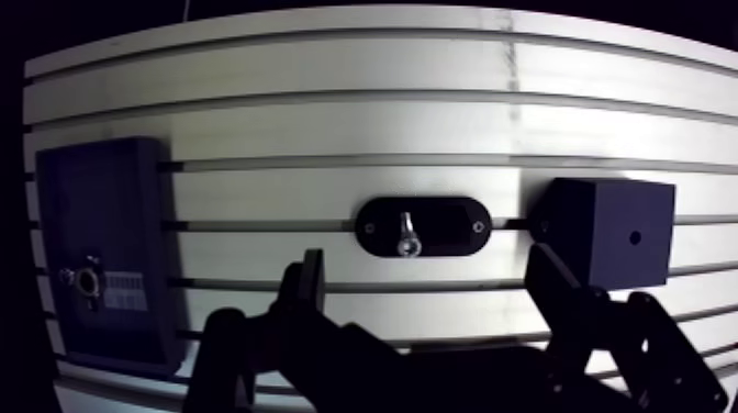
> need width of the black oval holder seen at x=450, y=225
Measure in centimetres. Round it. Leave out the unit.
4
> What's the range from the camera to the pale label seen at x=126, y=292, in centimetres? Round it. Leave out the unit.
34
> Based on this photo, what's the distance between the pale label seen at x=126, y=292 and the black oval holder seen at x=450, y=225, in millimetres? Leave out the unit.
287
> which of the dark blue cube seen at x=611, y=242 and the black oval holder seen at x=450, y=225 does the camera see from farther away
black oval holder
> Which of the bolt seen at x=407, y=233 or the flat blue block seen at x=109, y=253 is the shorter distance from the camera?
bolt
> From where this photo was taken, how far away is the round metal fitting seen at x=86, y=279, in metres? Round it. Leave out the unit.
0.34
